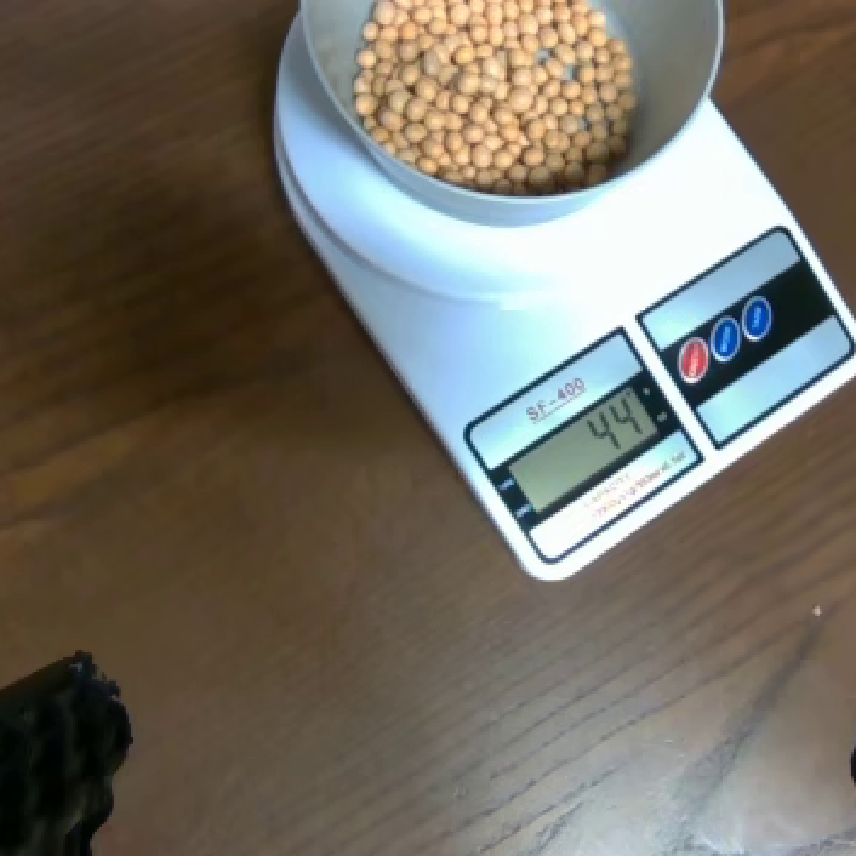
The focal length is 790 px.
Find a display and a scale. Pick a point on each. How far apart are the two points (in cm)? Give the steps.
Display: pixel (573, 457), depth ~ 26.9 cm
Scale: pixel (612, 340), depth ~ 27.3 cm
Offset in the image plane ~ 4.2 cm
Depth offset = 27.3 - 26.9 = 0.4 cm
Straight-line distance = sqrt(offset in the image plane**2 + depth offset**2) = sqrt(4.2**2 + 0.4**2) = 4.2 cm
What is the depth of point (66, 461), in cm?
26.9
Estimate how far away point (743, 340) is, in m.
0.281
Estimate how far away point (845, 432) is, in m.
0.300
